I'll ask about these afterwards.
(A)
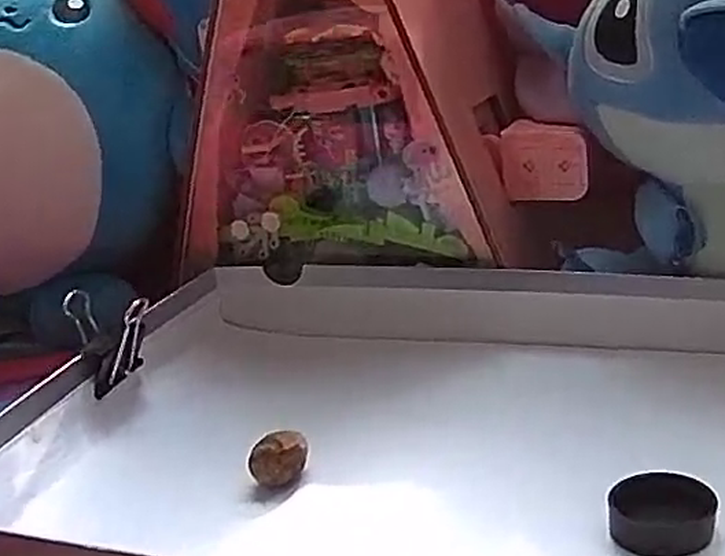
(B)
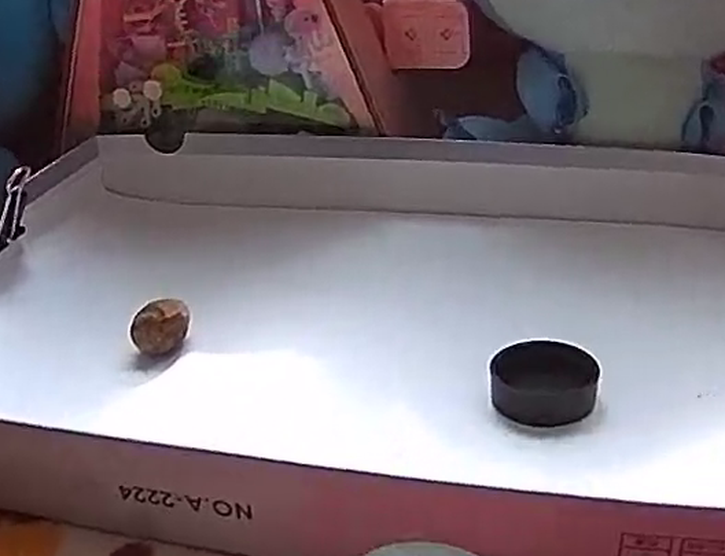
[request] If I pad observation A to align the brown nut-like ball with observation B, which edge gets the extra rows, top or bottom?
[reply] Bottom.
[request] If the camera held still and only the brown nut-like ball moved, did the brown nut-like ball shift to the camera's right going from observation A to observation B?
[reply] No.
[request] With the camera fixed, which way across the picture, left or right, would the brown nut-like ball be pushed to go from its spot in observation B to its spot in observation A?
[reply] Right.
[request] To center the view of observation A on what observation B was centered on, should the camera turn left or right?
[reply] Right.
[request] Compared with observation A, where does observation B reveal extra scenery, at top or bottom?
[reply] Bottom.
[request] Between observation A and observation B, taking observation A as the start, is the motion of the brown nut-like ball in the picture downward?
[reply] No.
